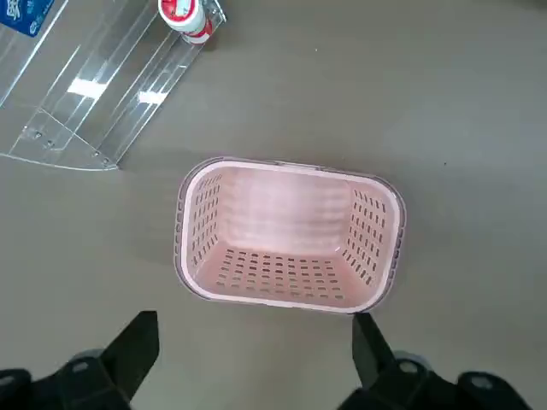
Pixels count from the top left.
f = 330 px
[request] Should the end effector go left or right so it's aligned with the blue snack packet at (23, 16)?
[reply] Left.
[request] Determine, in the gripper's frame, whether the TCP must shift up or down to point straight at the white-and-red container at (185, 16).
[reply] Up.
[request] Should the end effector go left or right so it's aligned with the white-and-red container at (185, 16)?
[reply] Left.
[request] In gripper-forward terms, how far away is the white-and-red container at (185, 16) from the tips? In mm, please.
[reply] 306 mm.
